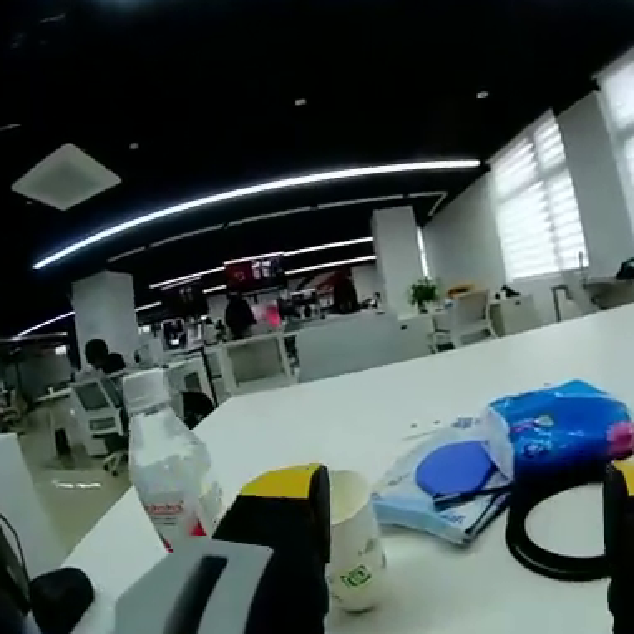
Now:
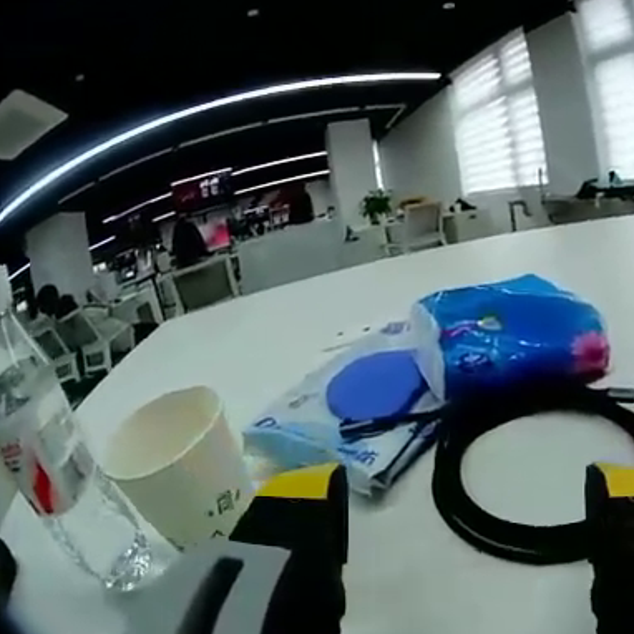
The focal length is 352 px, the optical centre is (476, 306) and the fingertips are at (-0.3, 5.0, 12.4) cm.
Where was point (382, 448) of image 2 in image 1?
[467, 513]
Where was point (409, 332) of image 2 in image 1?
[478, 427]
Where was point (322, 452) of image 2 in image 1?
[422, 516]
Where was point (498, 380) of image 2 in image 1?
[553, 463]
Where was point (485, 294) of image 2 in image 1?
[541, 399]
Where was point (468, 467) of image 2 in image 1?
[531, 523]
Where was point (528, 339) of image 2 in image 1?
[574, 431]
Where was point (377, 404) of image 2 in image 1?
[458, 481]
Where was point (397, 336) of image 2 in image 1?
[468, 429]
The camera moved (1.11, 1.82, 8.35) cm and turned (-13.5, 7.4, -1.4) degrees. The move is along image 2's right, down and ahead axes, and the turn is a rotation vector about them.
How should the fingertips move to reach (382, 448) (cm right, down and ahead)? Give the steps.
Same point in image 1: (467, 513)
Lens distortion: too large to triangulate
Depth by eye ≈ 18.9 cm
Right of the camera ≈ -5.5 cm
Down from the camera ≈ 8.3 cm
From the fingertips = (right, down, depth) - fingertips = (-5.5, 8.3, 18.9) - (-0.3, 5.0, 12.4) = (-5.2, 3.3, 6.5) cm
Is that point where the fingertips would close? no
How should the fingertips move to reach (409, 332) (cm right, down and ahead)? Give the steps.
Same point in image 1: (478, 427)
Lens distortion: small
Without the rotation = (478, 427) rotated by (13.5, -7.4, 1.4) degrees = (431, 340)
Disparity in x = 431 - 409 = 22 px
Pixels from centre = 431 - 476 = -45 px
Depth = (focal length × move right - pixels from centre × move ahead) / disparity = (352 × 1.11 - (-45) × 8.35) / 22 = (390.72 - (-375.75)) / 22 = 766.47 / 22 = 34.8 cm
Right of the camera ≈ -6.8 cm
Down from the camera ≈ 2.6 cm
From the fingertips = (right, down, depth) - fingertips = (-6.8, 2.6, 34.8) - (-0.3, 5.0, 12.4) = (-6.5, -2.4, 22.4) cm
Is that point where the fingertips would close? no
